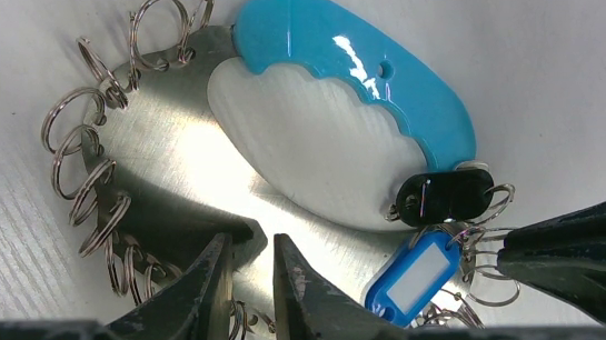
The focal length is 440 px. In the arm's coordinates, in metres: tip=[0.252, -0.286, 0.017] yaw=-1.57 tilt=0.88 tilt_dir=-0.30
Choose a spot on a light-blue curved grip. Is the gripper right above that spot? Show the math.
Light-blue curved grip: at (284, 26)
Where the gripper would land: (243, 239)
Error right in the picture ~ 0.013 m
Error up in the picture ~ 0.075 m
Picture right, in the arm's axes = (cos(yaw), sin(yaw)) = (cos(-1.57), sin(-1.57)) = (0.001, -1.000)
Picture up, in the arm's axes = (-sin(yaw), cos(yaw)) = (1.000, 0.001)
Move = error right * picture right + error up * picture up = 0.013 * (0.001, -1.000) + 0.075 * (1.000, 0.001) = (0.075, -0.013) m
Target = tip + move = (0.252, -0.286) + (0.075, -0.013) = (0.327, -0.299) m
Distance to move = sqrt(0.075**2 + (-0.013)**2) = 0.076 m
Lined up (within 0.02 m)? 0.076 >= 0.02, so no
